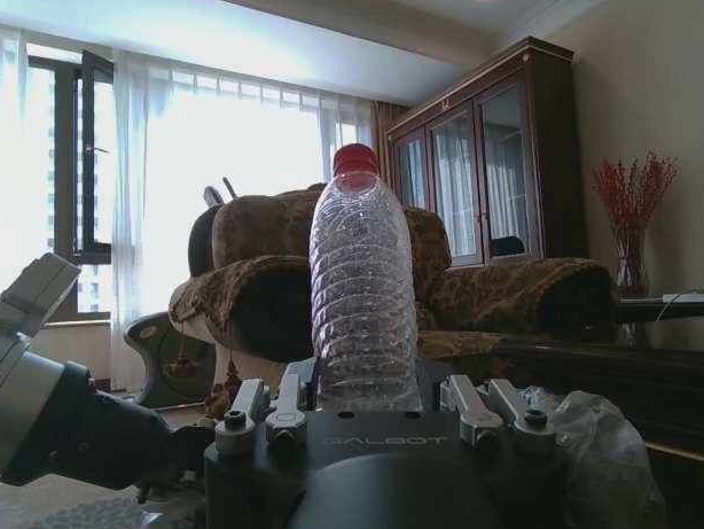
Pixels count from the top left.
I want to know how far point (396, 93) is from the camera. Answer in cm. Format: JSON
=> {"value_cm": 383.9}
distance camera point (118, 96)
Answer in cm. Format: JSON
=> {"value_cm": 303.0}
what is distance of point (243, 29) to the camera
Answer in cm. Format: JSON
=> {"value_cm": 282.3}
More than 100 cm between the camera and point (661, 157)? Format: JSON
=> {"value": true}
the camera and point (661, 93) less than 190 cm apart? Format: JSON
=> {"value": false}
